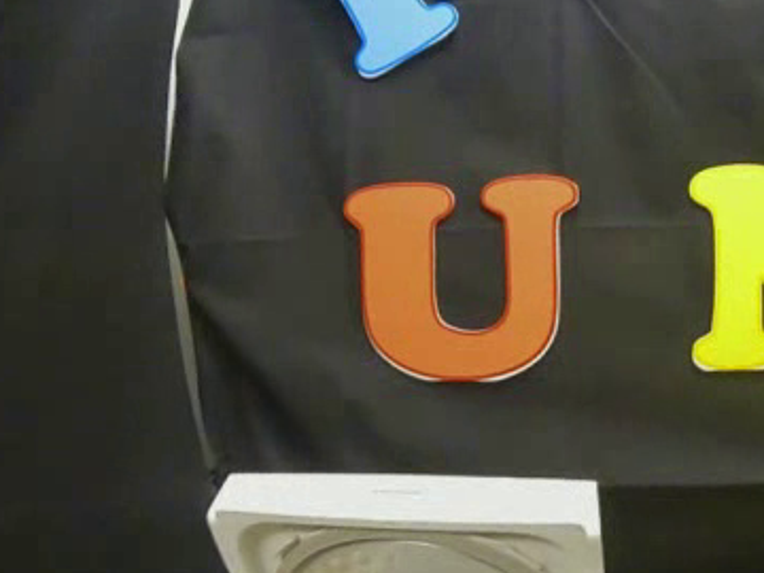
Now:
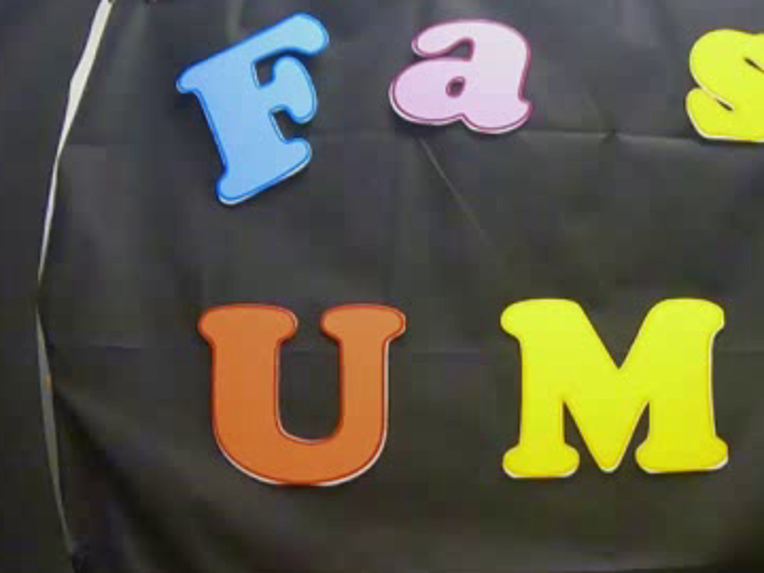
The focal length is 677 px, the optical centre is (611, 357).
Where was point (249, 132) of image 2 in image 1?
[386, 2]
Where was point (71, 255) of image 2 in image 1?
[197, 150]
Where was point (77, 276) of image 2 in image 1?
[206, 171]
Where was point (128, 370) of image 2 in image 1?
[268, 264]
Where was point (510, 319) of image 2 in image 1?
[700, 187]
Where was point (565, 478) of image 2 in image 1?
[763, 372]
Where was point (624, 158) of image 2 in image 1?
out of view
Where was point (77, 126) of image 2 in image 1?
[192, 21]
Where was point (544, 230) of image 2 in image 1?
[735, 87]
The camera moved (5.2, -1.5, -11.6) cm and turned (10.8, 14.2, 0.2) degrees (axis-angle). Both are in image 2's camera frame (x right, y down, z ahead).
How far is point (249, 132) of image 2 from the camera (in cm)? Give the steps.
Same point in image 1: (386, 2)
Lens distortion: too large to triangulate
Depth ≈ 91.5 cm
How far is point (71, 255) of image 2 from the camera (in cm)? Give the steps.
Same point in image 1: (197, 150)
Lens distortion: too large to triangulate
Depth ≈ 80.7 cm
